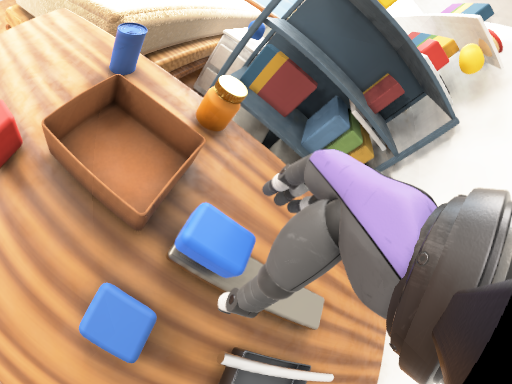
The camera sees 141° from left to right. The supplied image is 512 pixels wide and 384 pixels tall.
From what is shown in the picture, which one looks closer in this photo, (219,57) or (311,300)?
(311,300)

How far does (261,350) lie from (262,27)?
1.561 metres

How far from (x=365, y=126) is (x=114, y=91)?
100.3cm

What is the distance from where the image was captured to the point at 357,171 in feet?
0.272

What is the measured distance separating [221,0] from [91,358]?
6.689 feet

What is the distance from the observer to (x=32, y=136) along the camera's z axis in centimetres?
16.3

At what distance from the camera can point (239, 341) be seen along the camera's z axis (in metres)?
0.229

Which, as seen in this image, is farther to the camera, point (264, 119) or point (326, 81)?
point (326, 81)

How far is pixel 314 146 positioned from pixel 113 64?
0.977m

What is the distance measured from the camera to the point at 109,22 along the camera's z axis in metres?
0.483

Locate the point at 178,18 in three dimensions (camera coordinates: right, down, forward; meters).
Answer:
(-0.415, -0.929, 0.788)

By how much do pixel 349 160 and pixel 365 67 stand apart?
124.4 cm

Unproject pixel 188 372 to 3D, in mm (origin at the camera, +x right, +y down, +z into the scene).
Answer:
(-81, 216, 174)

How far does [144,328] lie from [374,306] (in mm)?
178

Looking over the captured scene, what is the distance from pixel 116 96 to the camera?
256 millimetres

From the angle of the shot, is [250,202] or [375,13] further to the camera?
[375,13]

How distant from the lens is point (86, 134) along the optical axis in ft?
0.719

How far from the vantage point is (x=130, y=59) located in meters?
0.276

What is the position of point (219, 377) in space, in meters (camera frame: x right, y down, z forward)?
(-0.047, 0.237, 0.189)

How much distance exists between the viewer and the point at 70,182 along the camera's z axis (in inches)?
7.42

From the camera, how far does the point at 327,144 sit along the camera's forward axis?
1.031 m

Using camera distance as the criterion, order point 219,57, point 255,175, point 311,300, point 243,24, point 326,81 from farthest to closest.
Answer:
1. point 243,24
2. point 219,57
3. point 326,81
4. point 255,175
5. point 311,300

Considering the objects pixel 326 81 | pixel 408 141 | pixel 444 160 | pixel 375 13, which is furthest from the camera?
pixel 326 81
